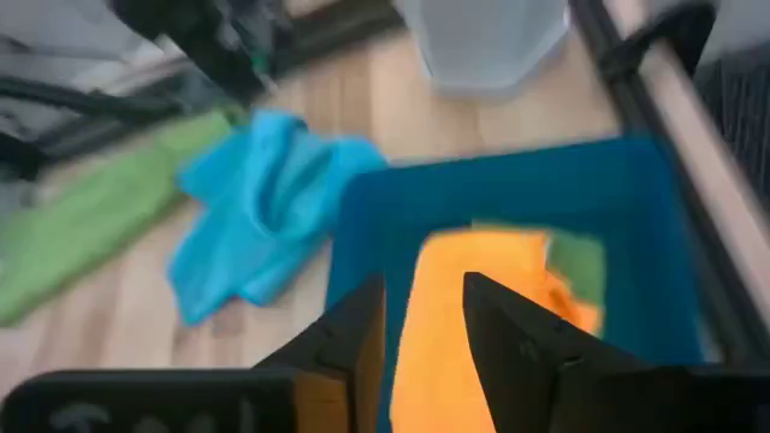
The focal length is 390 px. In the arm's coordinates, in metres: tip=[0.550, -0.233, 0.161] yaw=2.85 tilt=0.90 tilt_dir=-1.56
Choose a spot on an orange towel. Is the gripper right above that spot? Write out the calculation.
Orange towel: pixel (451, 325)
Spot straight below the gripper: (493, 362)
Error right in the picture ≈ -0.015 m
Error up in the picture ≈ 0.013 m
Picture right, in the arm's axes = (cos(yaw), sin(yaw)) = (cos(2.85), sin(2.85)) = (-0.958, 0.287)
Picture up, in the arm's axes = (-sin(yaw), cos(yaw)) = (-0.287, -0.958)
Move = error right × picture right + error up × picture up = -0.015 × (-0.958, 0.287) + 0.013 × (-0.287, -0.958) = (0.011, -0.017) m
Target = tip + move = (0.550, -0.233) + (0.011, -0.017) = (0.561, -0.250) m
Length of the move = √(0.011² + (-0.017)²) = 0.02025 m
Lined up (within 0.02 m)? 0.02025 ≥ 0.02, so no
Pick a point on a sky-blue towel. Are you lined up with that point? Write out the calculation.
Sky-blue towel: pixel (260, 211)
Spot straight below the gripper: (493, 362)
Error right in the picture ≈ -0.171 m
Error up in the picture ≈ 0.121 m
Picture right, in the arm's axes = (cos(yaw), sin(yaw)) = (cos(2.85), sin(2.85)) = (-0.958, 0.287)
Picture up, in the arm's axes = (-sin(yaw), cos(yaw)) = (-0.287, -0.958)
Move = error right × picture right + error up × picture up = -0.171 × (-0.958, 0.287) + 0.121 × (-0.287, -0.958) = (0.129, -0.165) m
Target = tip + move = (0.550, -0.233) + (0.129, -0.165) = (0.679, -0.398) m
Length of the move = √(0.129² + (-0.165)²) = 0.209 m
Lined up (within 0.02 m)? 0.209 ≥ 0.02, so no
